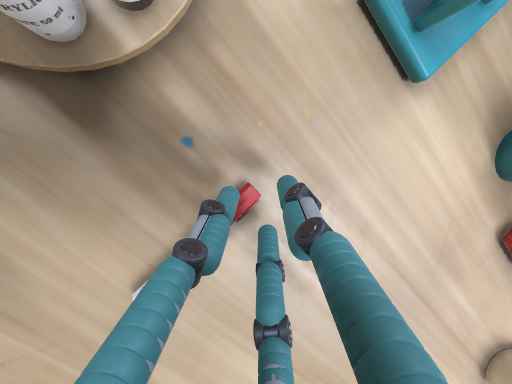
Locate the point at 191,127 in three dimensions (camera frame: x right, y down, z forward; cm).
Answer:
(-5.3, -5.3, 18.5)

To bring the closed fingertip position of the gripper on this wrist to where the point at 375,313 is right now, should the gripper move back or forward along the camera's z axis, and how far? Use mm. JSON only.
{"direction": "back", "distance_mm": 114}

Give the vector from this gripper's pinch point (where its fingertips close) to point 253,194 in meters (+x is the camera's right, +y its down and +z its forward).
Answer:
(-0.006, -0.013, 0.023)

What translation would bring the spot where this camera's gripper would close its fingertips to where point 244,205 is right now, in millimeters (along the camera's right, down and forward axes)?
(-14, -4, 24)

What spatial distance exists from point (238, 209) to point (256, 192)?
0.021m

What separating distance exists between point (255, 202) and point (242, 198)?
0.015 metres

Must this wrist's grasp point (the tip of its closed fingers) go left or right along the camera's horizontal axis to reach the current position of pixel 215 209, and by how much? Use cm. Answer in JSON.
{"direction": "left", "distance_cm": 2.7}

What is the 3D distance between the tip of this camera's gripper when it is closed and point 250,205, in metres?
0.028

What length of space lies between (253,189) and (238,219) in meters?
0.031

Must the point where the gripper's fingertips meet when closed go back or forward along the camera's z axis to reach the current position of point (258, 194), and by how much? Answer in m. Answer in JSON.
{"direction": "forward", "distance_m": 0.025}

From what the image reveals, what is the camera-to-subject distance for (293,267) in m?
0.229

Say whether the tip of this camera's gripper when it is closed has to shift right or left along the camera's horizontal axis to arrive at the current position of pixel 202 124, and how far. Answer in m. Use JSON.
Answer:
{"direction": "left", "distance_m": 0.048}

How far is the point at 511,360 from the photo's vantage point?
0.306m

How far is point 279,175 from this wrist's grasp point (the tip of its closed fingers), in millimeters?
54

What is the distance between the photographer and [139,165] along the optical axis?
0.183 meters

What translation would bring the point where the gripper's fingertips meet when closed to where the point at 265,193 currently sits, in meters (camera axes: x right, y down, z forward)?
(0.005, -0.014, 0.042)

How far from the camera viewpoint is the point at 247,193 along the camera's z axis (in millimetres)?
189

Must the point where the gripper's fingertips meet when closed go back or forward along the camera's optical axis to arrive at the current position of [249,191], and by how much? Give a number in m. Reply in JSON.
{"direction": "forward", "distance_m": 0.023}

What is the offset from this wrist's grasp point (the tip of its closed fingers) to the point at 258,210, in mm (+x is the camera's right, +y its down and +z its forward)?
(-2, 2, 44)

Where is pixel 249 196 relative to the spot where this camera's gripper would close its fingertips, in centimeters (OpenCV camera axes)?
(-0.9, -1.1, 2.3)
